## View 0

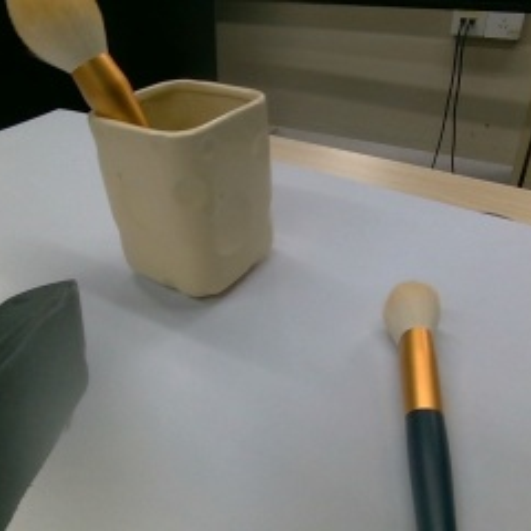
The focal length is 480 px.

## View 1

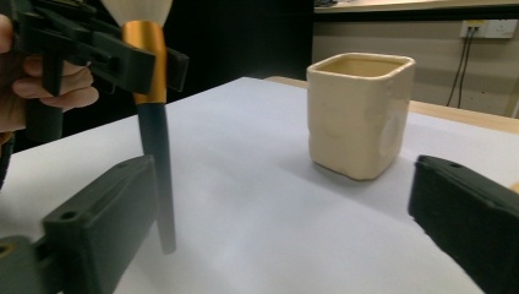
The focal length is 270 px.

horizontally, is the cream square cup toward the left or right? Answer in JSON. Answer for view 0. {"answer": "left"}
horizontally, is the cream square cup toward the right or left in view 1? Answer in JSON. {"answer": "right"}
